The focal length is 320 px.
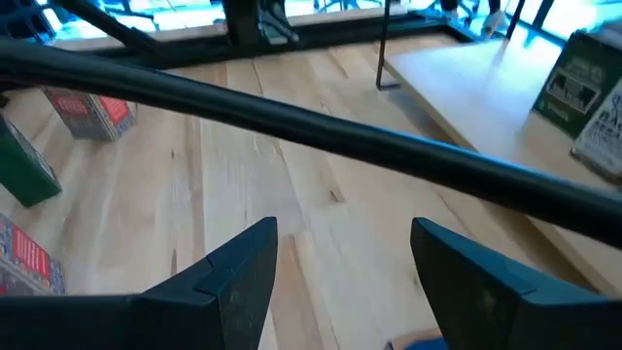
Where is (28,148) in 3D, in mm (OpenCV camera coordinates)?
(-265, -26, 286)

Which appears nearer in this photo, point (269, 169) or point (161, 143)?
point (269, 169)

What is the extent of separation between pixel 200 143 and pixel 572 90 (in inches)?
14.74

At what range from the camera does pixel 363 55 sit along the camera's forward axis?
527mm

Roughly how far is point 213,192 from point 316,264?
0.423ft

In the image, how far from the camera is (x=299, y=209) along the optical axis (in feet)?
0.961

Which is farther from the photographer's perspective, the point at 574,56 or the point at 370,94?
the point at 370,94

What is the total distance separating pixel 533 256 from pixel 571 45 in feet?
0.592

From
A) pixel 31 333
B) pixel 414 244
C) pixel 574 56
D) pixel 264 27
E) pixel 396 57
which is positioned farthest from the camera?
pixel 264 27

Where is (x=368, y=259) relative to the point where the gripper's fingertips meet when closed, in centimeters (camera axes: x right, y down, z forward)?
(3.2, 4.8, 14.6)

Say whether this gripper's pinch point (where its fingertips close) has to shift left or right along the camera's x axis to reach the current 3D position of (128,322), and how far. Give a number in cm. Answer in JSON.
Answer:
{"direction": "left", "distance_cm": 3.1}

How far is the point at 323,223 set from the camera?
0.282 metres

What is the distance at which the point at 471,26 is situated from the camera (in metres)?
0.559

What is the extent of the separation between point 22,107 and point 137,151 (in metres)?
0.221

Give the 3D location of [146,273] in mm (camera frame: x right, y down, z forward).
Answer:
(-136, 77, 248)

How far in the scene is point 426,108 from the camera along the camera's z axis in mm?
344

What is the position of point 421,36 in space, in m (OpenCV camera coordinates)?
(0.194, -0.261, 0.580)

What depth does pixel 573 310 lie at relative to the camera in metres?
0.047

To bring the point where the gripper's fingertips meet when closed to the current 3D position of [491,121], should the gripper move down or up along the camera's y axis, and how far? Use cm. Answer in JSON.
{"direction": "up", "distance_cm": 7.4}

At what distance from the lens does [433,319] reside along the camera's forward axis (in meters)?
0.220

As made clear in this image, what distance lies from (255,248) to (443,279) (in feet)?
0.165

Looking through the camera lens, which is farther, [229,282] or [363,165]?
[363,165]

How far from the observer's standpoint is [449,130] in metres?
0.313

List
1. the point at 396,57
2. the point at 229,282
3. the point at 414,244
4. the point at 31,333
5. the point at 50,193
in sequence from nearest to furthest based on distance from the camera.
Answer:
the point at 31,333 → the point at 229,282 → the point at 414,244 → the point at 50,193 → the point at 396,57

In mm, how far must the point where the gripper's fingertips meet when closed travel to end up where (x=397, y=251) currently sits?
167

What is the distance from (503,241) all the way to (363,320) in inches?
5.53

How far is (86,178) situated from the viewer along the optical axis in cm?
32.8
